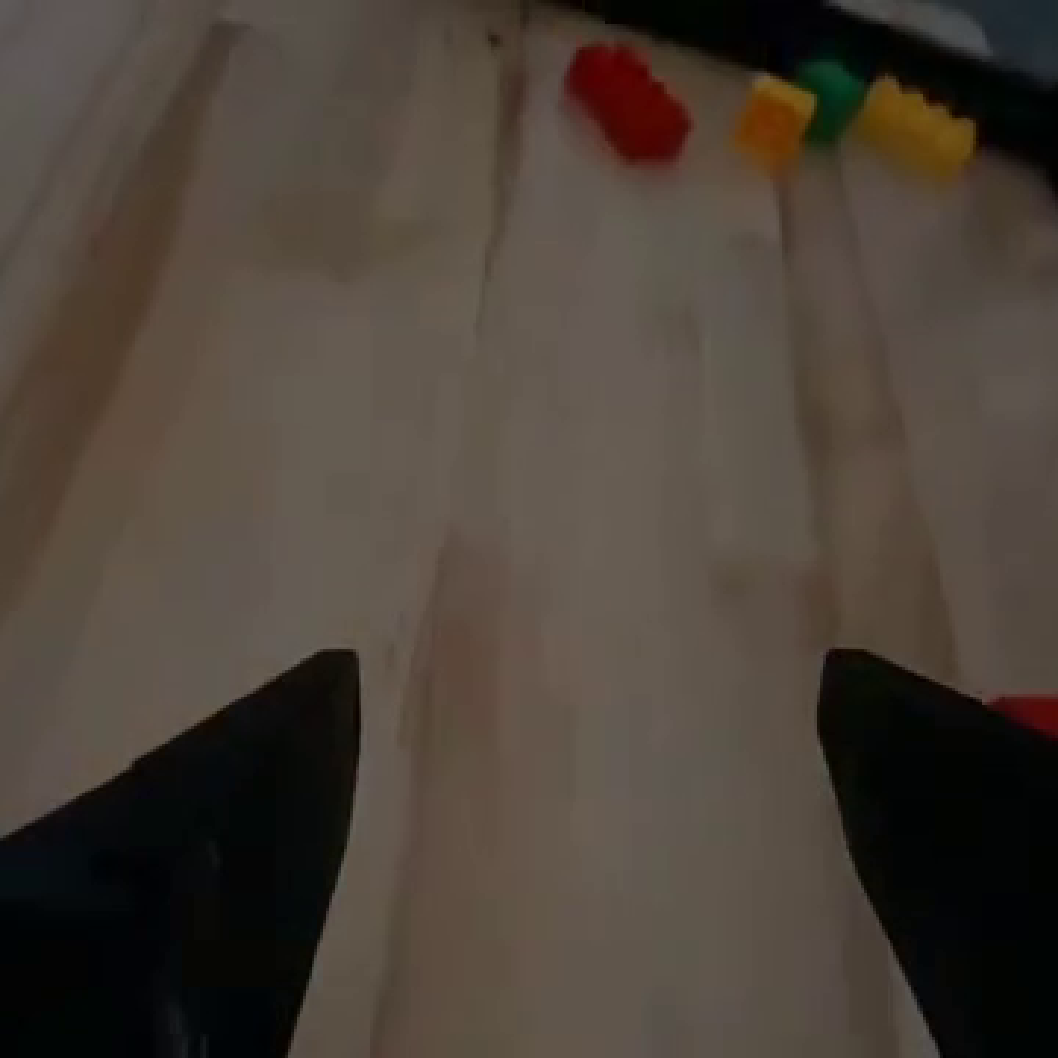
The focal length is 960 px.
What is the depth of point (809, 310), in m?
0.429
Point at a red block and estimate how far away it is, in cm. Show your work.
Location: (639, 116)
Endpoints: (600, 126), (653, 80)
Apparent span = √((653 - 600)² + (126 - 80)²) = 70 px
Physical span ≈ 3.4 cm
Depth = focal length · physical span / apparent span = 960 · 3.4 / 70 = 46.6 cm
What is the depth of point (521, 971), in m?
0.235
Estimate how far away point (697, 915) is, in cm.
25.5
